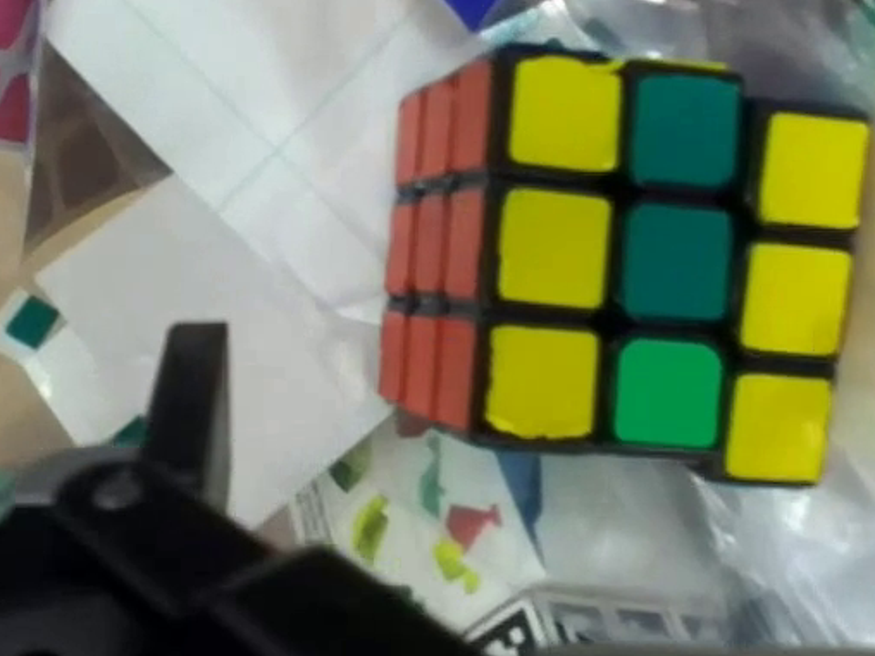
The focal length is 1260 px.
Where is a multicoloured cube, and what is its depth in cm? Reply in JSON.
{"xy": [626, 216], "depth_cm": 17.3}
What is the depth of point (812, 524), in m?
0.21
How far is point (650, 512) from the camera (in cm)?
22.8
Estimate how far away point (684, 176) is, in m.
0.17
